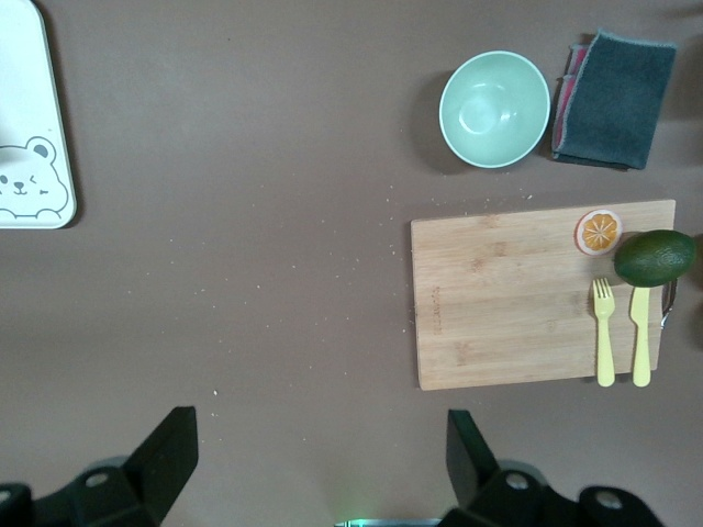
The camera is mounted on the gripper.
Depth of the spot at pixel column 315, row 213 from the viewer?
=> Roughly 538 millimetres.
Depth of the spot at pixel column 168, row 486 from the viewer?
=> Roughly 127 millimetres.
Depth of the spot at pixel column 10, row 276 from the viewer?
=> Roughly 558 millimetres.
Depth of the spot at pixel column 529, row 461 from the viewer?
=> Roughly 635 millimetres.
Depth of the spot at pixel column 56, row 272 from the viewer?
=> Roughly 557 millimetres.
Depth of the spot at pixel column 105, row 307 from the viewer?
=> Roughly 570 millimetres.
